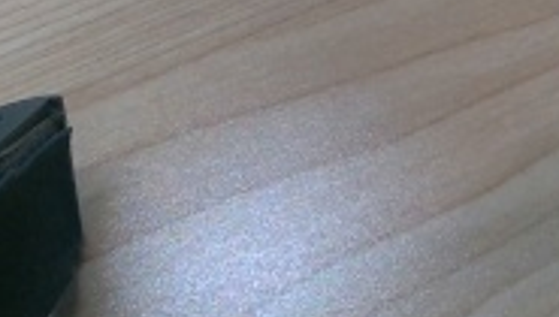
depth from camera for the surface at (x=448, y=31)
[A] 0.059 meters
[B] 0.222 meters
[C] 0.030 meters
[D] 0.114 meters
D

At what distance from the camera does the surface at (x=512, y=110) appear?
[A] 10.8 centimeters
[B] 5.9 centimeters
A

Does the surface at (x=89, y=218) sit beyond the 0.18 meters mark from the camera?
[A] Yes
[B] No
B

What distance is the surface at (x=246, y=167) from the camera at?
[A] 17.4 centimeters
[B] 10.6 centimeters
B

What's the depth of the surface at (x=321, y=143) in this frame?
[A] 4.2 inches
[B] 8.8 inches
A

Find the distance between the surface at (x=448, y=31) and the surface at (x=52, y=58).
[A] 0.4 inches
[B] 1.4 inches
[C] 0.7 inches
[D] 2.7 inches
D

